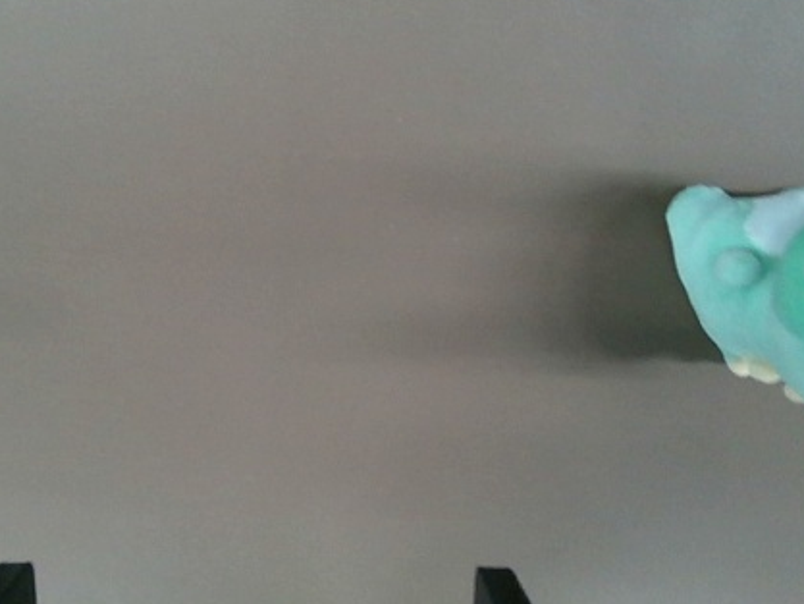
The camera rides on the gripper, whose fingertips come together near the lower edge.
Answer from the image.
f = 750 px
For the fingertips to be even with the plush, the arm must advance 20.6 cm.
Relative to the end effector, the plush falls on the right.
